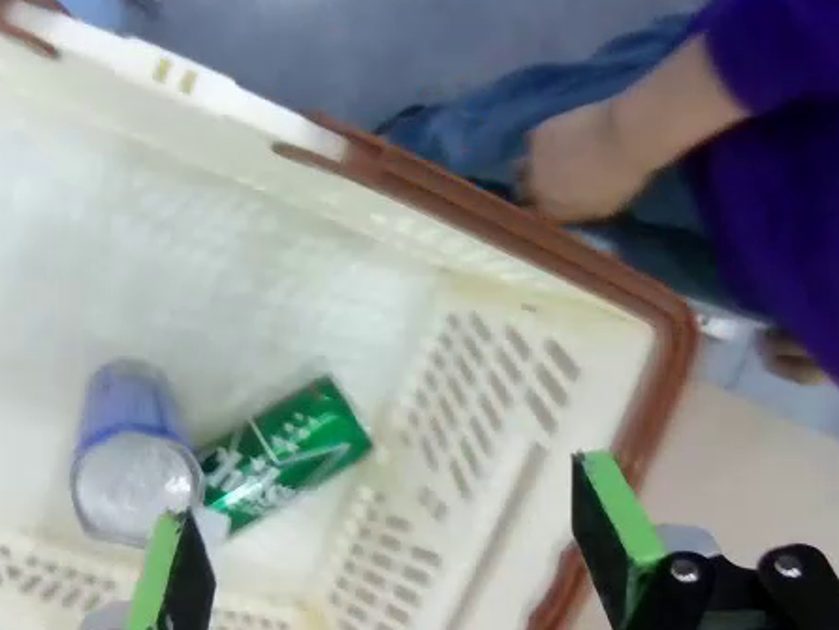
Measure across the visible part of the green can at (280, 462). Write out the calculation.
True size: about 4.8 cm
Edge pixels: (254, 417), (299, 493)
Apparent size = sqrt((299 - 254)^2 + (493 - 417)^2) = 88 px
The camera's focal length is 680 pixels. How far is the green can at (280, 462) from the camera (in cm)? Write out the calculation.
Depth = focal length * true size / apparent size = 680 * 4.8 / 88 = 37.1 cm
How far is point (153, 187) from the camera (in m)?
0.353
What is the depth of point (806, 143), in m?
0.356
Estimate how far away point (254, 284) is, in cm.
37.6
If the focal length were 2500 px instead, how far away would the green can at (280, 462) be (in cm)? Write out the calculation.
Depth = focal length * true size / apparent size = 2500 * 4.8 / 88 = 136.4 cm
